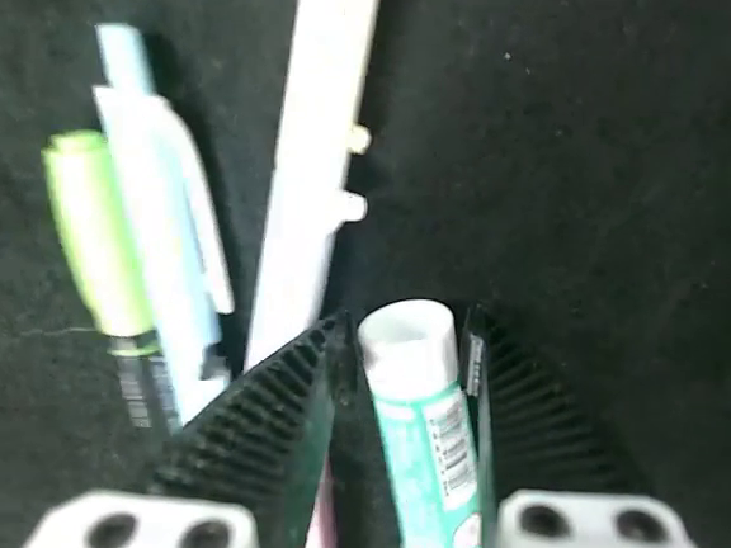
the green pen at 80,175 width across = 1.3 cm
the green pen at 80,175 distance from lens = 10.7 cm
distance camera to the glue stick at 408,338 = 11.5 cm
